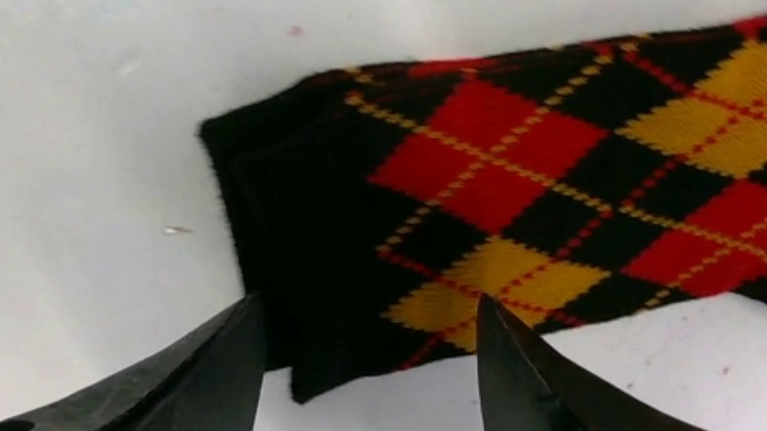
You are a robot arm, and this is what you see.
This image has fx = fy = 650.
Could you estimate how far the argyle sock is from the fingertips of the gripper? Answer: 2.4 in
